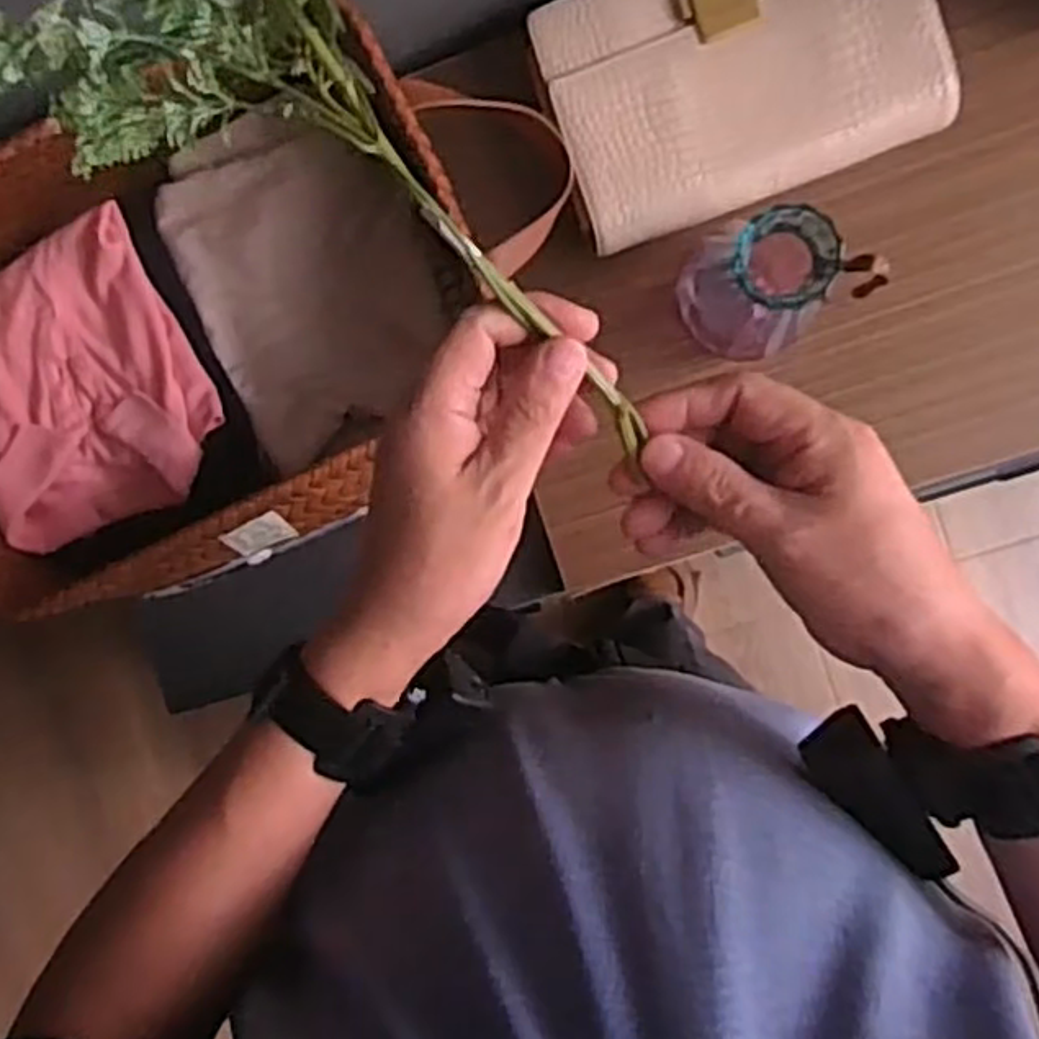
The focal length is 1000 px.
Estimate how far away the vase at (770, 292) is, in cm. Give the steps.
Edge pixels: (821, 212), (702, 348)
Physical span ≈ 11.6 cm
Apparent span = √((821 − 702)² + (348 − 212)²) = 181 px
Depth = focal length × physical span / apparent span = 1000 × 11.6 / 181 = 64.1 cm
